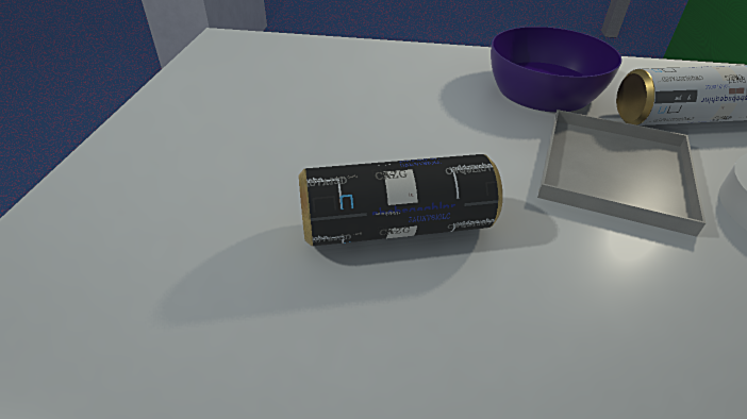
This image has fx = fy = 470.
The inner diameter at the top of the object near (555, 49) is 12.7cm.
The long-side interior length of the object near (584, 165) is 12.4cm.
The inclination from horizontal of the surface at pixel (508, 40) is 81 degrees.
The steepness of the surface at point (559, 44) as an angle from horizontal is 77 degrees.
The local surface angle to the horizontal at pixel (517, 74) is 83 degrees.
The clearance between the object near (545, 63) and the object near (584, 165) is 1.1cm.
